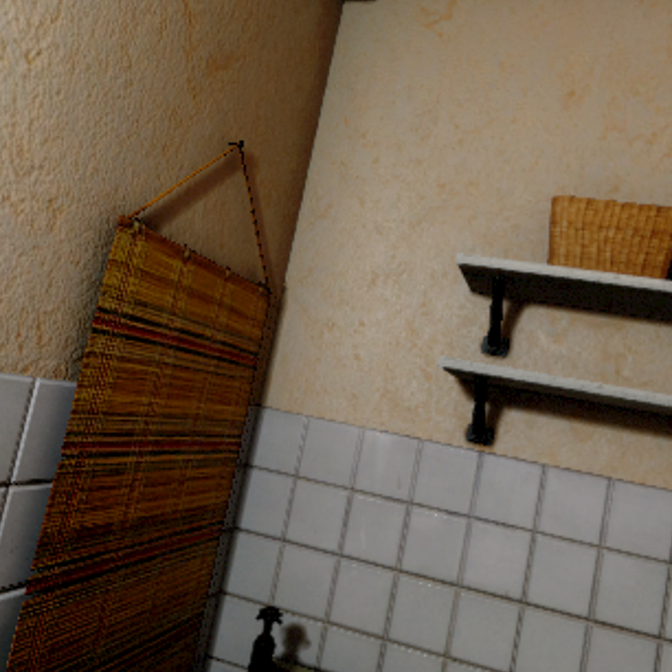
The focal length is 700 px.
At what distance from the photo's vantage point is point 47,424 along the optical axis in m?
1.28

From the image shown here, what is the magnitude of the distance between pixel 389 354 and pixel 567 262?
60 centimetres

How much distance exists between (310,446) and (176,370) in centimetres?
61

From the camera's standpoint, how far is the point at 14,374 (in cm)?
119

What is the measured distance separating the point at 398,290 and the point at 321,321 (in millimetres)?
252

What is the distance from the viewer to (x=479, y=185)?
80.7 inches

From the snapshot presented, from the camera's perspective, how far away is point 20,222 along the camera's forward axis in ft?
3.76

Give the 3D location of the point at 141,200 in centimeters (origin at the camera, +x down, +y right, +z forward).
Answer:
(-27, -39, 143)

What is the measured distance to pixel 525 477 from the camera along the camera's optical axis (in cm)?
190

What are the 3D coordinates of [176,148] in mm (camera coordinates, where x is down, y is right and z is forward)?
(-404, -337, 1517)

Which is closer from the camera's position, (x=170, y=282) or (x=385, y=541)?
(x=170, y=282)

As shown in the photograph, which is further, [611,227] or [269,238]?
[269,238]

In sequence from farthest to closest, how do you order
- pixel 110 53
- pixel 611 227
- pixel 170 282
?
1. pixel 611 227
2. pixel 170 282
3. pixel 110 53

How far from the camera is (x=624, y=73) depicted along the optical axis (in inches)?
77.6

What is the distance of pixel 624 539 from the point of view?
1.80 meters

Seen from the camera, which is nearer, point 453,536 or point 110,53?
point 110,53

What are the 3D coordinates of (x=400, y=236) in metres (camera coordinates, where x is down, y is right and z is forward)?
(-0.30, 0.20, 2.10)

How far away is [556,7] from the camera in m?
2.06

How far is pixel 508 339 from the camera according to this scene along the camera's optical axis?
76.6 inches

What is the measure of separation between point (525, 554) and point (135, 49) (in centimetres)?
153

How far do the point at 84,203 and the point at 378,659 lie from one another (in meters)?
1.43

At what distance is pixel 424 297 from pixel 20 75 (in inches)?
49.1

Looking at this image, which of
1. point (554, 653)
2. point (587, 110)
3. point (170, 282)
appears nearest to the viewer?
point (170, 282)
